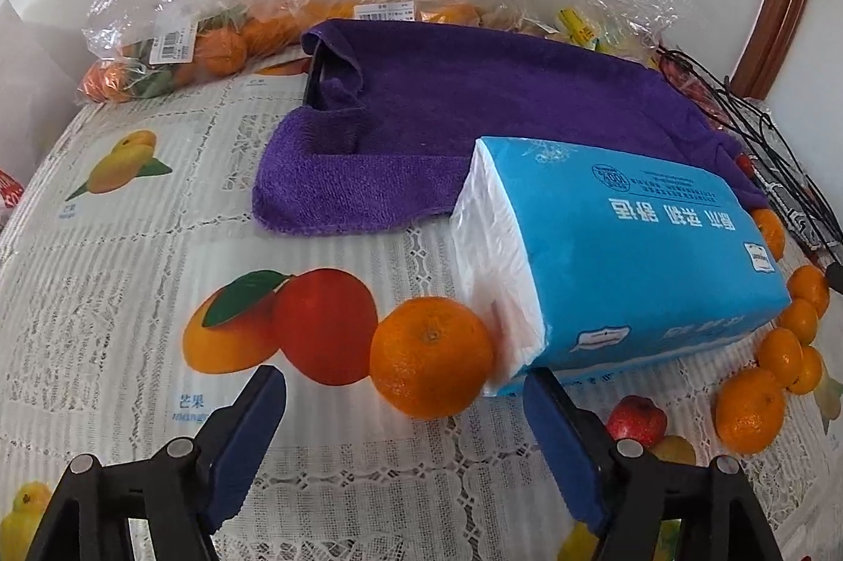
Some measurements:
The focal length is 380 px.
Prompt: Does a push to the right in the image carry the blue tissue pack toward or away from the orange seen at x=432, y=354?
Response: away from

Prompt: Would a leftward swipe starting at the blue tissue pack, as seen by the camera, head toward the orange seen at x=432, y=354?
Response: yes

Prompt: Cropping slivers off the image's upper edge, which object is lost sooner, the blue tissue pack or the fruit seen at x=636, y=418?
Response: the blue tissue pack

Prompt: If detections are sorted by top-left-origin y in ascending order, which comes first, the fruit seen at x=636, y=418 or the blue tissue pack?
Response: the blue tissue pack

